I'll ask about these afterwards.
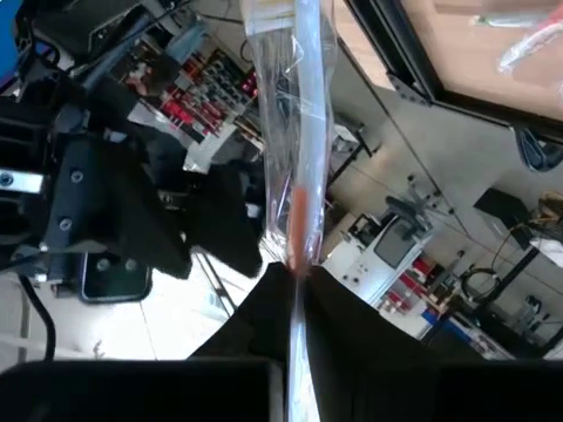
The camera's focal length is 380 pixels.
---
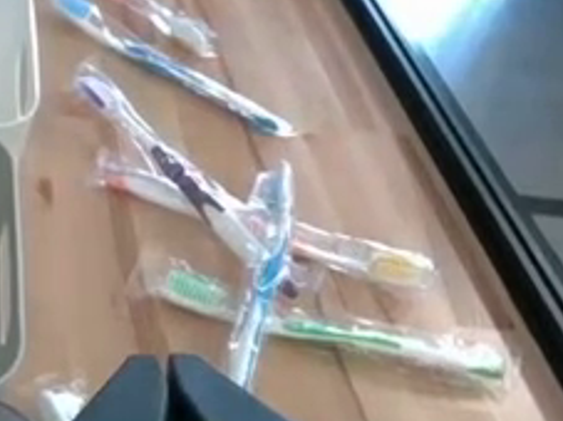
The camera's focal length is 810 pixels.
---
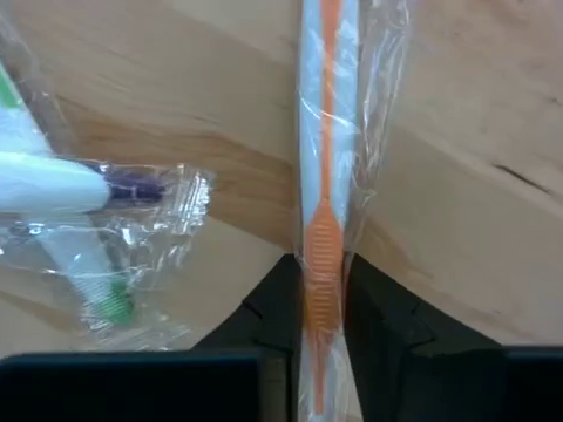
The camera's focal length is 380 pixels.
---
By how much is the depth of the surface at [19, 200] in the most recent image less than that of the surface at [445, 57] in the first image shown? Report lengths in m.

0.39 metres.

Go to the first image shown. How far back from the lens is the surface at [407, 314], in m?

4.72 metres.

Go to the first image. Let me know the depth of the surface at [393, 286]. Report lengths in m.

4.82 metres.

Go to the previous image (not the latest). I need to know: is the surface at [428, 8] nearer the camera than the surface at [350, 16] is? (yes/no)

No.

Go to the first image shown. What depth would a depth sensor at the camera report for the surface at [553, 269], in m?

3.32 metres.

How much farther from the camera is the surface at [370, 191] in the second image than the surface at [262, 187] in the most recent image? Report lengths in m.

0.44 metres.

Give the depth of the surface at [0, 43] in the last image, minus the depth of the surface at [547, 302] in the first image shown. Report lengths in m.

-3.75 metres.

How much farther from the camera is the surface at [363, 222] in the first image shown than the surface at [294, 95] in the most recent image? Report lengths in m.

4.85 metres.

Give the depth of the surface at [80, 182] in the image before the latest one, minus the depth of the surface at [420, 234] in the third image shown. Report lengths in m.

0.34 metres.

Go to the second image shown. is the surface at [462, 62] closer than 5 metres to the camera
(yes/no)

Yes.

